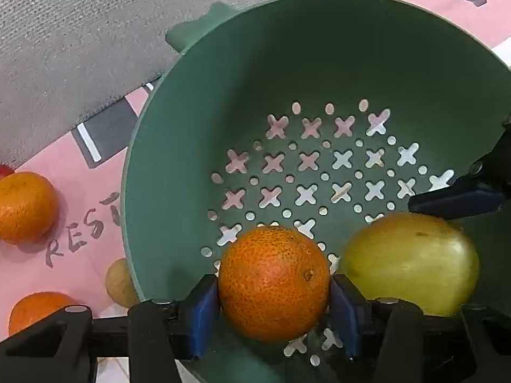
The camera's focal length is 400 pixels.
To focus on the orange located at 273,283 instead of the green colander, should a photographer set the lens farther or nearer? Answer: Nearer.
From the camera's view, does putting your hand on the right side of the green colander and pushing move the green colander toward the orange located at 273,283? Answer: Yes.
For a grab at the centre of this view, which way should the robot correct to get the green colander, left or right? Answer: Right.
